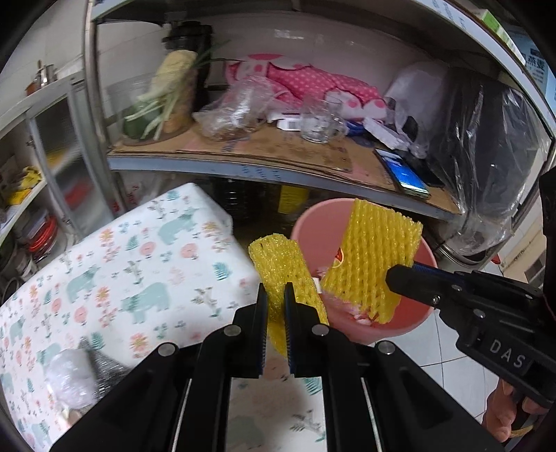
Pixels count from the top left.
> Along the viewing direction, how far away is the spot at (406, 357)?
5.8 centimetres.
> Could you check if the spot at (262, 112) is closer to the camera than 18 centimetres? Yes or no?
No
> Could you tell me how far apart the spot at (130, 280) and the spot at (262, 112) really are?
39.0 centimetres
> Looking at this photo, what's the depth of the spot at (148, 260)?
23.4 centimetres from the camera.
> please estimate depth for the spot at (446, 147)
The spot at (446, 147) sits about 34.3 centimetres away.
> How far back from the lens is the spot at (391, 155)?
That's 40.8 centimetres.
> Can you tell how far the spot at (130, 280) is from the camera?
21.2 centimetres or so.
